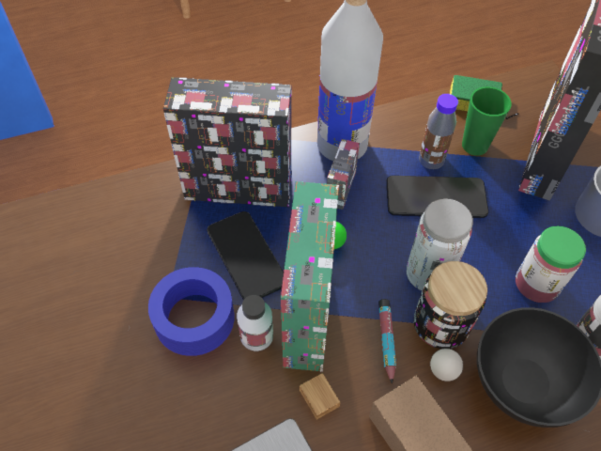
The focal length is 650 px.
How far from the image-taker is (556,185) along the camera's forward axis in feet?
3.369

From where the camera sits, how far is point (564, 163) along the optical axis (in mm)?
983

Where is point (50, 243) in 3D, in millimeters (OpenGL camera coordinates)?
(-388, -28, -1007)

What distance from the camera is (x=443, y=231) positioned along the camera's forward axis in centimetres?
84.4

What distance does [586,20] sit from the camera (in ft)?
3.126

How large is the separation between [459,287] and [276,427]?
0.297m

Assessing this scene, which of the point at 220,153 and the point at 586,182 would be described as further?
the point at 586,182

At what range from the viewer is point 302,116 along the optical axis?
2.106 metres

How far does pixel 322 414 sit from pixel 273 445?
0.076 m

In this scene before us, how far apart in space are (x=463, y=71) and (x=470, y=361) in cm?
153.5

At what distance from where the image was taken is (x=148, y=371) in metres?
0.894

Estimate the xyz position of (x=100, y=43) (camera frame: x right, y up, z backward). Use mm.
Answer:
(-707, 640, -2288)

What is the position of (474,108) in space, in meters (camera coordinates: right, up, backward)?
(0.275, 0.185, -1.026)

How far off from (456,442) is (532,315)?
0.704ft

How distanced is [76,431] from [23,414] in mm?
78

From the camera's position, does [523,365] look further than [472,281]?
Yes

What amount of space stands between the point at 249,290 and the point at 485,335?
1.112 ft

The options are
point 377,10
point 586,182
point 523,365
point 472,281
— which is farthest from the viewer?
point 377,10

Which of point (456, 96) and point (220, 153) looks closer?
point (220, 153)

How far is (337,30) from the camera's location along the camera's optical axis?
89.9cm

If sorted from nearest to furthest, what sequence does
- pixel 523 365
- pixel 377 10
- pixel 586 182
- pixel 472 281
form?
pixel 472 281, pixel 523 365, pixel 586 182, pixel 377 10

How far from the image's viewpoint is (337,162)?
39.63 inches

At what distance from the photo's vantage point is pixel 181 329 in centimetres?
87.7
